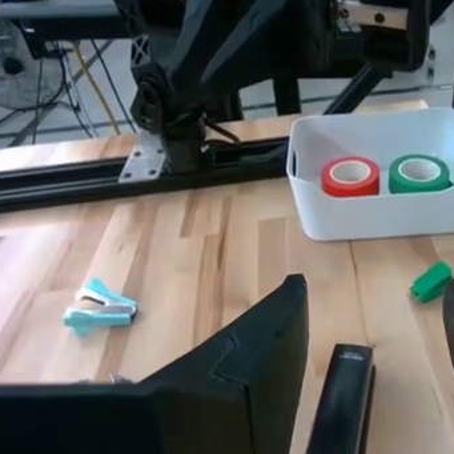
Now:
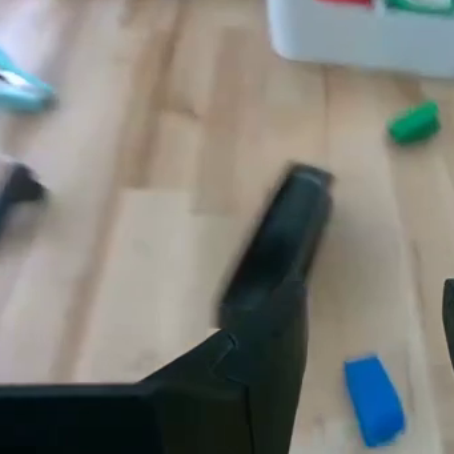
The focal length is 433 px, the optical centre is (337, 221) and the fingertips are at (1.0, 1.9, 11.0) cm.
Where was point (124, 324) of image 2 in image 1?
out of view
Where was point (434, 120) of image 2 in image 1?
[448, 277]
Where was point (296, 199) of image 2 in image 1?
[345, 379]
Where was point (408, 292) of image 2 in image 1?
[452, 438]
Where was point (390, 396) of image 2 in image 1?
out of view
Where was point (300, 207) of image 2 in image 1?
[350, 383]
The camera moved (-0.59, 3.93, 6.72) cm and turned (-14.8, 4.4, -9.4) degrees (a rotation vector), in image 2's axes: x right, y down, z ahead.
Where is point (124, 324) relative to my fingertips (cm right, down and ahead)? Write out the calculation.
Match in image 1: out of view, so can't triangulate
Depth ≈ 22.2 cm
Right of the camera ≈ -11.1 cm
Down from the camera ≈ 5.3 cm
Offset = (right, down, depth) - fingertips = (-11.1, 5.3, 22.2) - (1.0, 1.9, 11.0) = (-12.1, 3.4, 11.2) cm
Would the fingertips close on that exact spot? no
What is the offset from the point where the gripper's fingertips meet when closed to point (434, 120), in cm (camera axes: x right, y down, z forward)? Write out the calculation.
Match in image 1: (448, 277)
Lens distortion: small
Without the rotation = (448, 277) rotated by (14.8, -4.4, 9.4) degrees = (411, 179)
Shift in y = 179 - 120 = 59 px
Pixels from centre = 179 - 221 = -42 px
Depth = (focal length · move down - pixels from centre · move ahead) / shift = (433 · 3.93 - (-42) · 6.72) / 59 = (1701.69 - (-282.24)) / 59 = 1983.93 / 59 = 33.6 cm
Right of the camera = (x - centre x) · depth / focal length = (434 - 337) · 33.6 / 433 = 7.5 cm
Down from the camera = (y - centre y) · depth / focal length = (120 - 221) · 33.6 / 433 = -7.8 cm
Offset = (right, down, depth) - fingertips = (7.5, -7.8, 33.6) - (1.0, 1.9, 11.0) = (6.5, -9.7, 22.6) cm
Would the fingertips close on that exact spot? no
